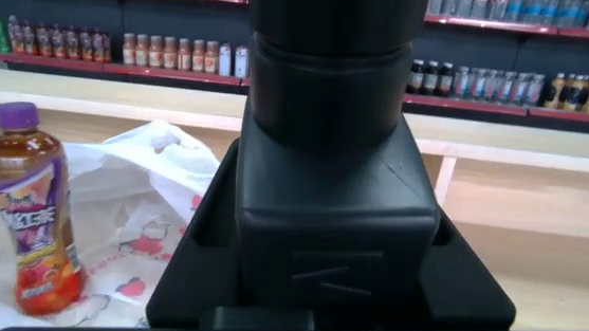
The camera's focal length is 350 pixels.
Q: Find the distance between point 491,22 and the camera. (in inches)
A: 72.4
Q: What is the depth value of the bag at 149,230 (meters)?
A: 0.530
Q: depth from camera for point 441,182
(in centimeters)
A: 51.1
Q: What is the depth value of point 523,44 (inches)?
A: 75.5
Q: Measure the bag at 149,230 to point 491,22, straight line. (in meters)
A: 1.995
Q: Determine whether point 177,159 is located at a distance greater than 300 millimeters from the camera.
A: Yes.
